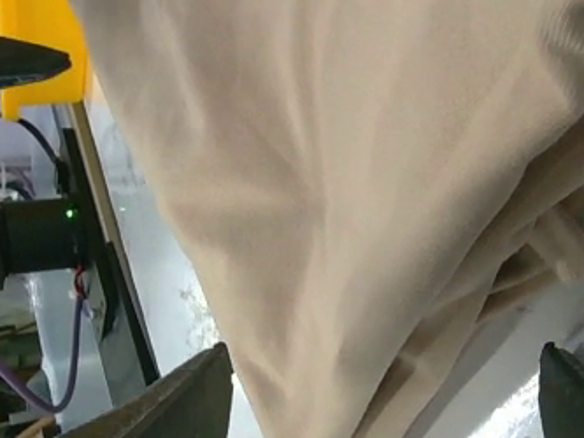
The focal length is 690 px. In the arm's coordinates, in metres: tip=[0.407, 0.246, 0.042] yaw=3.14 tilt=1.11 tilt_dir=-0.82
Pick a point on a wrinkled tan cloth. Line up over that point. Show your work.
Wrinkled tan cloth: at (376, 58)
Spot straight below the gripper: (431, 355)
Error right in the image ~ -0.001 m
Error up in the image ~ 0.064 m
Image right, in the arm's axes = (cos(yaw), sin(yaw)) = (cos(3.14), sin(3.14)) = (-1.000, 0.002)
Image up, in the arm's axes = (-sin(yaw), cos(yaw)) = (-0.002, -1.000)
Move = error right * image right + error up * image up = -0.001 * (-1.000, 0.002) + 0.064 * (-0.002, -1.000) = (0.001, -0.064) m
New position = tip + move = (0.407, 0.246) + (0.001, -0.064) = (0.408, 0.182) m
Distance to move = sqrt(0.001**2 + (-0.064)**2) = 0.064 m
Lined up before the move (within 0.02 m)? 0.064 >= 0.02, so no
